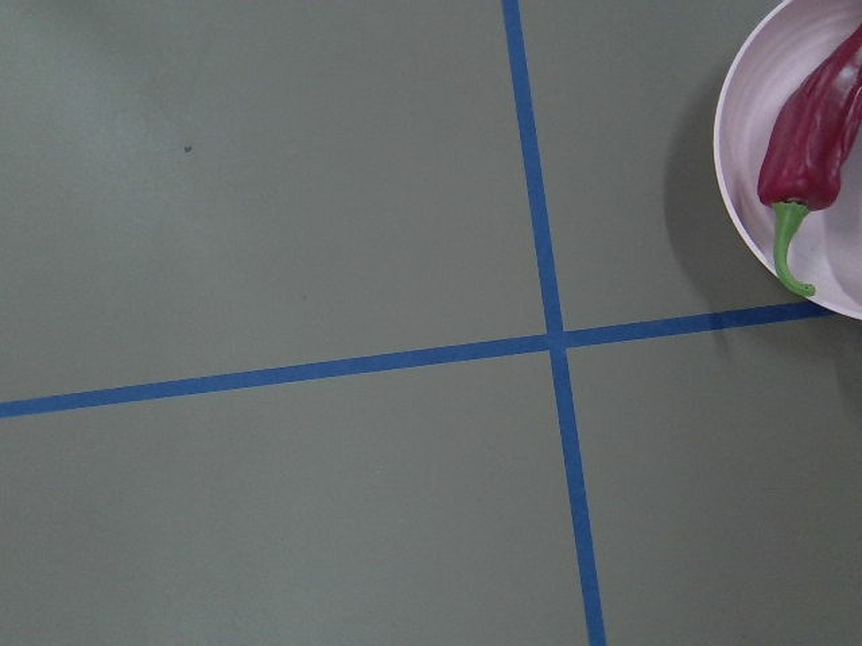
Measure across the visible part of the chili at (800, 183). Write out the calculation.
Real size ≈ 12.9 cm
Edges: (777, 273), (836, 48)
Size in pixels = sqrt((836 - 777)^2 + (273 - 48)^2) = 233 px
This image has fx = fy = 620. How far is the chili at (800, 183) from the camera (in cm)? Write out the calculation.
Distance = focal length * real size / size in pixels = 620 * 12.9 / 233 = 34.3 cm
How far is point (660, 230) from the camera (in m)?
0.374
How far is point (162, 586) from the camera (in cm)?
40.3
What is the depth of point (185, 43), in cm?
41.1
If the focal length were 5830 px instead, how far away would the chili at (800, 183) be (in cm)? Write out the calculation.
Distance = focal length * real size / size in pixels = 5830 * 12.9 / 233 = 322.8 cm
